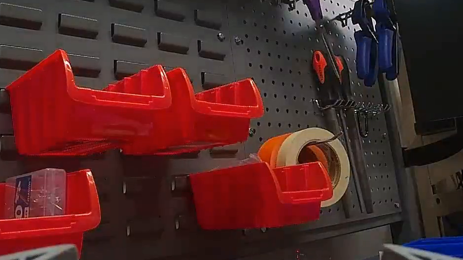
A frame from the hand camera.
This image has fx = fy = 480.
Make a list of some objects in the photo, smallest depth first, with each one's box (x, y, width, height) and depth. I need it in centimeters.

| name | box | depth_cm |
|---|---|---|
| red plastic bin | [6, 50, 166, 106] | 42.0 |
| red plastic bin | [123, 68, 141, 87] | 49.7 |
| red plastic bin | [189, 160, 143, 70] | 55.6 |
| tape roll | [257, 128, 94, 80] | 71.3 |

